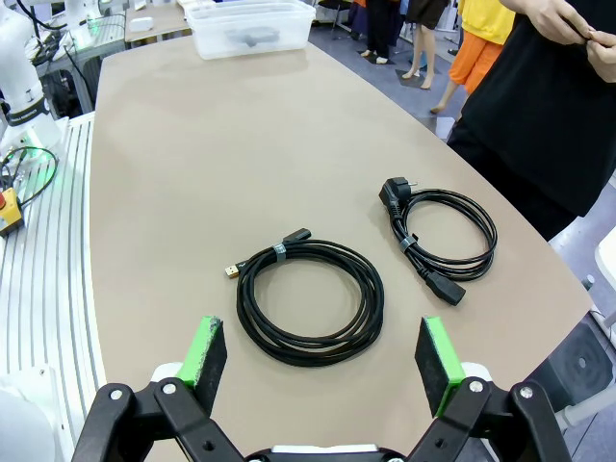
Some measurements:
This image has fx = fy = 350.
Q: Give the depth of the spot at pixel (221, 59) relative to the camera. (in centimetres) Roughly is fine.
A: 79
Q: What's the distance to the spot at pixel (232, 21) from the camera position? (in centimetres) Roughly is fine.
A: 71
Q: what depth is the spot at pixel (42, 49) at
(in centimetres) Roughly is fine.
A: 132
